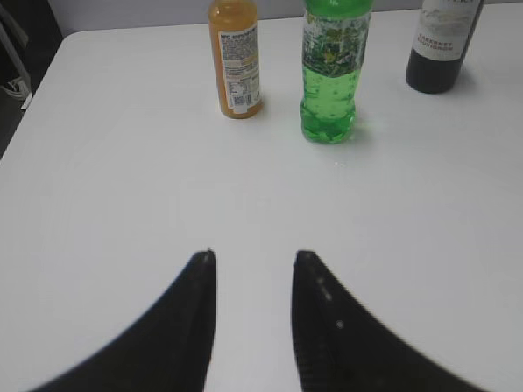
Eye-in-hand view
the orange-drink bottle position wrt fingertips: 1.4 centimeters left, then 2.7 centimeters up, then 36.0 centimeters forward
